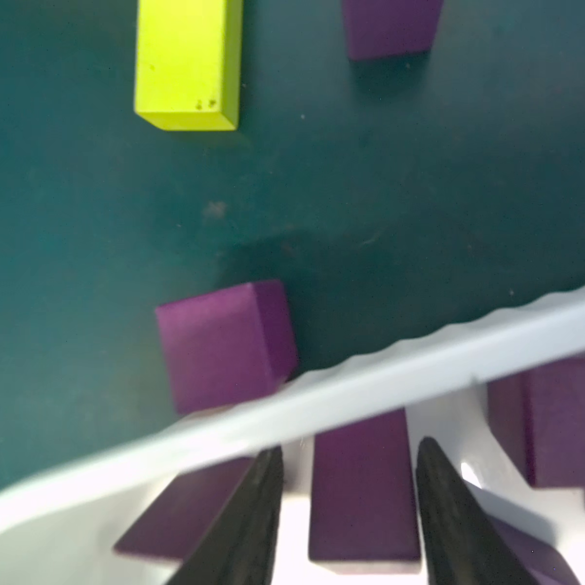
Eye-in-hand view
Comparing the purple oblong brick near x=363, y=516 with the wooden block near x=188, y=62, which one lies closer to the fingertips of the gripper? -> purple oblong brick
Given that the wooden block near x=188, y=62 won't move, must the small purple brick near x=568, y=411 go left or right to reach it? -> left
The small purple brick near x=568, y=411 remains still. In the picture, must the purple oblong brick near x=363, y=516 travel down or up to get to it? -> up
